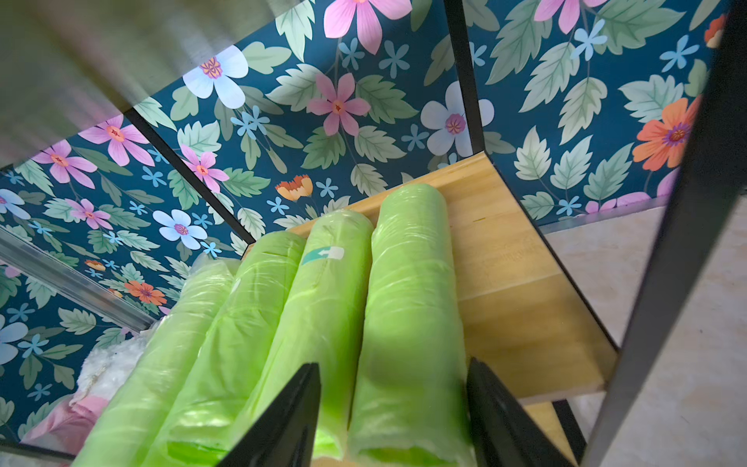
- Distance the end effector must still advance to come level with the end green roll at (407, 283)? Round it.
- Approx. 4 centimetres.
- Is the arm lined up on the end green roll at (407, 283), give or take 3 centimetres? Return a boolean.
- True
